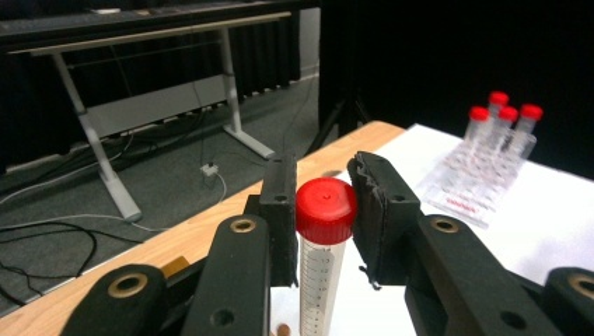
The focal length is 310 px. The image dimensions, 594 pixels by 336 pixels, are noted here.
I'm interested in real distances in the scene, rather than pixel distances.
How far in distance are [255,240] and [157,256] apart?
379 mm

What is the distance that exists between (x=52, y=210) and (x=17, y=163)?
1.690 ft

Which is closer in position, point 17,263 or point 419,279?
point 419,279

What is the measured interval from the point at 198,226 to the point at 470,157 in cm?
38.8

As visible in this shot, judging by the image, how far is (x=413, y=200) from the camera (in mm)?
72

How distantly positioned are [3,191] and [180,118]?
1021 mm

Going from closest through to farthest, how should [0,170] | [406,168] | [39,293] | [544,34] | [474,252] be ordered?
1. [474,252]
2. [406,168]
3. [544,34]
4. [39,293]
5. [0,170]

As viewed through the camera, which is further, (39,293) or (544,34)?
(39,293)

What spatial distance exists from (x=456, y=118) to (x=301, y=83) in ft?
5.95

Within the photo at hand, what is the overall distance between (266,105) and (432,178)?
196.9 centimetres

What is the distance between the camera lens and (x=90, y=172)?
163.1 centimetres

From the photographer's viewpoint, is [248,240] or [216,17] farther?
[216,17]

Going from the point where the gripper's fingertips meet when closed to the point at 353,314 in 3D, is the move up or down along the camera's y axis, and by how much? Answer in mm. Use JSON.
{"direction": "down", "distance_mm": 137}

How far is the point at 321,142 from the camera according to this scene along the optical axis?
1.62m

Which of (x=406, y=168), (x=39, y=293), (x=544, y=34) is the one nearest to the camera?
(x=406, y=168)

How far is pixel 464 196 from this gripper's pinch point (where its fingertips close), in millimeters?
366

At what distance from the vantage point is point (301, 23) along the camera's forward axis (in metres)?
2.57

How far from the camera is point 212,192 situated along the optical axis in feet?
4.82

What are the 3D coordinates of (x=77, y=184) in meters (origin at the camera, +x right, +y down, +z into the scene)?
(-1.128, 0.080, 1.553)

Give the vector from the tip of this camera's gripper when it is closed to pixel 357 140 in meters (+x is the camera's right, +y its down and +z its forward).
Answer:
(0.117, -0.066, 0.522)

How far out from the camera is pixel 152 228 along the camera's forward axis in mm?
1280

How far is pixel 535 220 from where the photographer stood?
0.40 metres

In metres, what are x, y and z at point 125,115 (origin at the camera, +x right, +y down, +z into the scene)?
(-0.845, -0.262, 1.490)

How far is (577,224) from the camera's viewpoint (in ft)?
1.30

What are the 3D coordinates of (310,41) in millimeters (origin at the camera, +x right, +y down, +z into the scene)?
(118, -1137, 2711)

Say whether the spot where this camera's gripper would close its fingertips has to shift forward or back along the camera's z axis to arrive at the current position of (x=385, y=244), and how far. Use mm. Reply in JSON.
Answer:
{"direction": "back", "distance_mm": 38}

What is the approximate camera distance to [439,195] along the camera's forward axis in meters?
0.44
